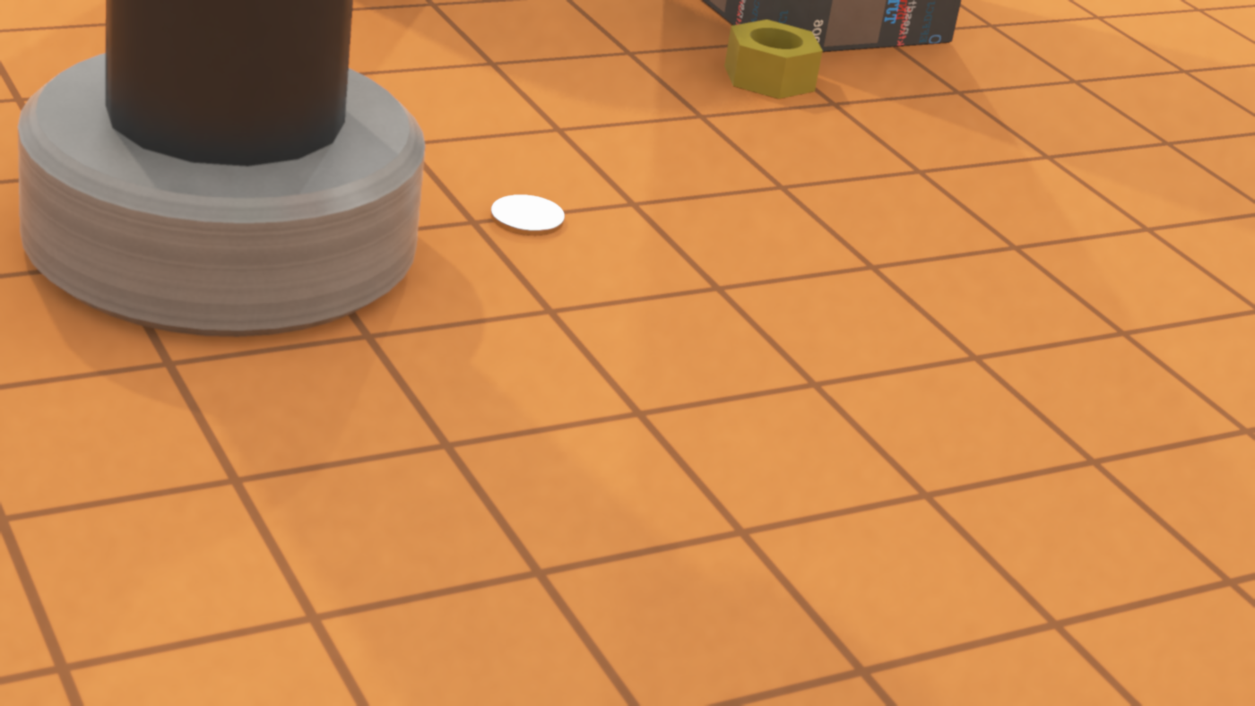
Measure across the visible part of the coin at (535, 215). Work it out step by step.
Physical size ≈ 1.9 cm
Opposite edges: (491, 215), (563, 215)
Apparent size = 563 - 491 = 72 px
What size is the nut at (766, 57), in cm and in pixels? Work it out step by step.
Physical size ≈ 2.8 cm
Opposite edges: (727, 50), (818, 68)
Apparent size = √((818 - 727)² + (68 - 50)²) = 93 px
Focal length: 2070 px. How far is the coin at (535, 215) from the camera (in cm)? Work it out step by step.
Depth = focal length · physical size / apparent size = 2070 · 1.9 / 72 = 54.6 cm
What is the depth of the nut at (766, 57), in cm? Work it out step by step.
Depth = focal length · physical size / apparent size = 2070 · 2.8 / 93 = 62.3 cm
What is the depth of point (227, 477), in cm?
41.8
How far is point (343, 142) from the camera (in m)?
0.478
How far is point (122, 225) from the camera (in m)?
0.448
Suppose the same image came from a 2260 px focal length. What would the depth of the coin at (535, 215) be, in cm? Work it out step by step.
Depth = focal length · physical size / apparent size = 2260 · 1.9 / 72 = 59.6 cm
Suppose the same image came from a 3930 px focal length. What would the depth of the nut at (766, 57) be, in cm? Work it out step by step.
Depth = focal length · physical size / apparent size = 3930 · 2.8 / 93 = 118.3 cm
